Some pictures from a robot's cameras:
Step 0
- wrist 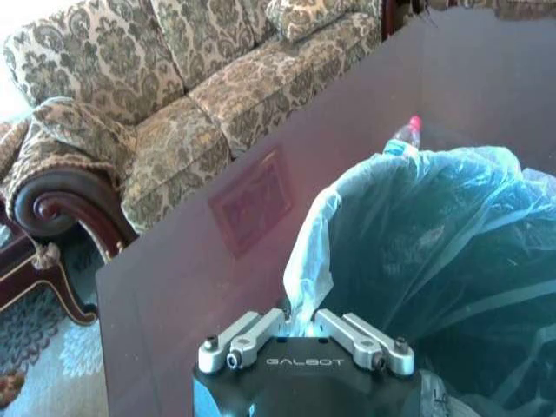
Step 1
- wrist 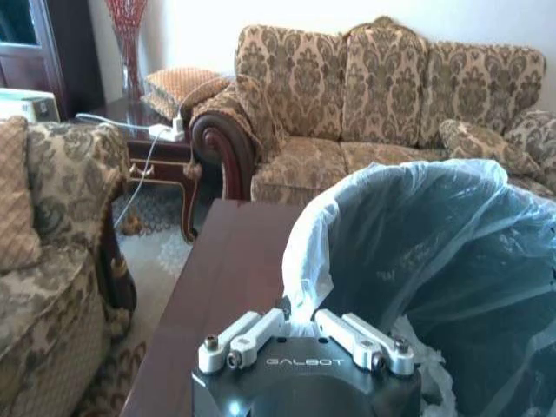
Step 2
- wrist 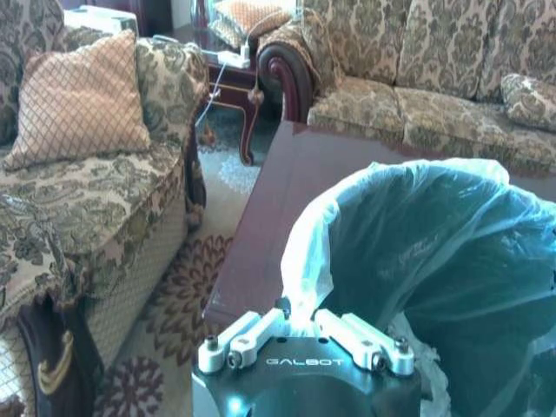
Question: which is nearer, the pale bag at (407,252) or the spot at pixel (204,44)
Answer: the pale bag at (407,252)

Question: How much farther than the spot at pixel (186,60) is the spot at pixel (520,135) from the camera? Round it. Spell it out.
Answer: one foot

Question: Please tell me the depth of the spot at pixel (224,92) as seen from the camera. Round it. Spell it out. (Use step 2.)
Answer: six feet

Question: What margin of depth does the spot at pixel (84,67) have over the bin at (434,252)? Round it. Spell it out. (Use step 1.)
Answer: six feet

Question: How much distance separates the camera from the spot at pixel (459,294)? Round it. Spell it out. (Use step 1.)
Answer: one foot

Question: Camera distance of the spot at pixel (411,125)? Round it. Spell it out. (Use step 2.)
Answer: five feet

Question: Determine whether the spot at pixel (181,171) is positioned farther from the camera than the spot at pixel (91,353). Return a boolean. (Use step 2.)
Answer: true

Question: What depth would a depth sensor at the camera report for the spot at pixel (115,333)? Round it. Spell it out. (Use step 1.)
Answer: four feet

